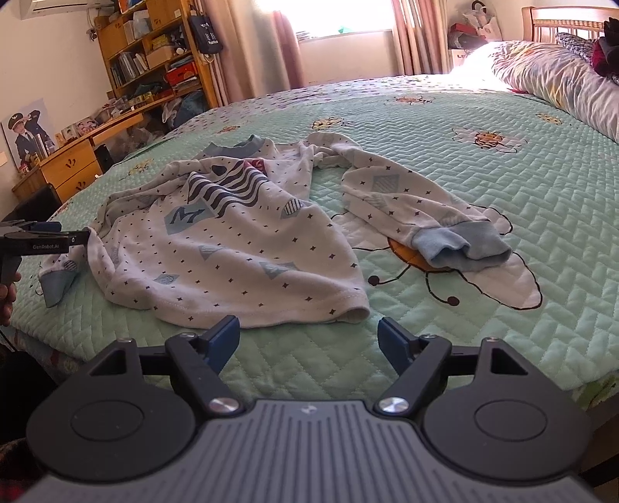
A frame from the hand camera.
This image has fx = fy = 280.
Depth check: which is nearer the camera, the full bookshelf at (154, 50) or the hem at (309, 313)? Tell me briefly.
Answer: That would be the hem.
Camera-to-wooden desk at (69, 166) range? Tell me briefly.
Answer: 119 cm, roughly.
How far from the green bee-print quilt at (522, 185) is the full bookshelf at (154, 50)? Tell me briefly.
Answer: That's roughly 278 cm.
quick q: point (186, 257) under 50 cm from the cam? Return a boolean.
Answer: true
